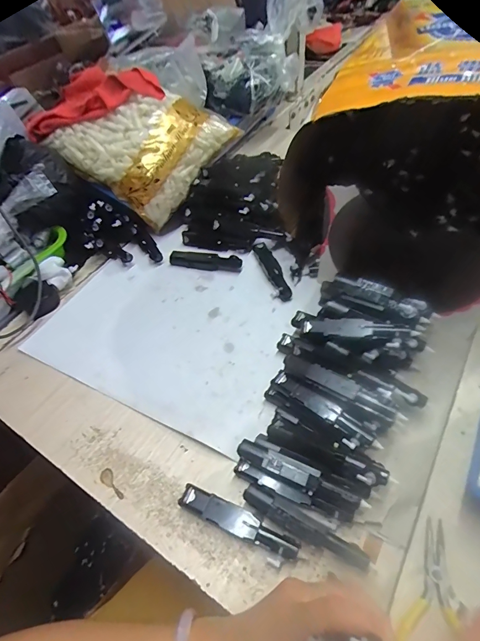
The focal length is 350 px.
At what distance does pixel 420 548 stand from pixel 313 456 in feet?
0.383

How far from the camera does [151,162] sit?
0.570m

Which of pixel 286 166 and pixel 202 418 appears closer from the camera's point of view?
pixel 202 418

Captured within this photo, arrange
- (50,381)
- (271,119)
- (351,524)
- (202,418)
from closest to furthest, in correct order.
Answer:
(351,524) → (202,418) → (50,381) → (271,119)

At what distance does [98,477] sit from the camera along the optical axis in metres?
0.381

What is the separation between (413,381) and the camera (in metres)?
0.413

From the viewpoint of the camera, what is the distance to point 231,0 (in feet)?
3.273

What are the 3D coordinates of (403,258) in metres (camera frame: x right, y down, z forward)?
(0.222, -0.084, 0.476)

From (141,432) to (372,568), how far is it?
0.270m

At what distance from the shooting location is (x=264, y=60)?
2.336 ft

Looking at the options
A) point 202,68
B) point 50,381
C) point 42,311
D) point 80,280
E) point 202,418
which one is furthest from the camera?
point 202,68

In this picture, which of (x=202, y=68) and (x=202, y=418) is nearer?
(x=202, y=418)

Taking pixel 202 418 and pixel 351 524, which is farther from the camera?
pixel 202 418

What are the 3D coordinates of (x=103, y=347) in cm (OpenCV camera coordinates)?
(-19.4, 3.8, 49.7)

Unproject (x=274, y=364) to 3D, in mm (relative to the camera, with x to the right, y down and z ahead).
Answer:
(44, 57, 457)

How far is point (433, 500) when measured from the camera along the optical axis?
33.5 cm

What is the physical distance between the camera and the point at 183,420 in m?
0.416

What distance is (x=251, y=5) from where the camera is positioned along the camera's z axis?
3.671 feet

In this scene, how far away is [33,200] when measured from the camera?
1.664 ft

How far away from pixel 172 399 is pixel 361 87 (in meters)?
0.431

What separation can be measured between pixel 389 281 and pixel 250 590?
1.292 ft

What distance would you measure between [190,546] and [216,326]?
26.4 centimetres

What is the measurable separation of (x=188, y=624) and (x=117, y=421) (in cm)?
21.1
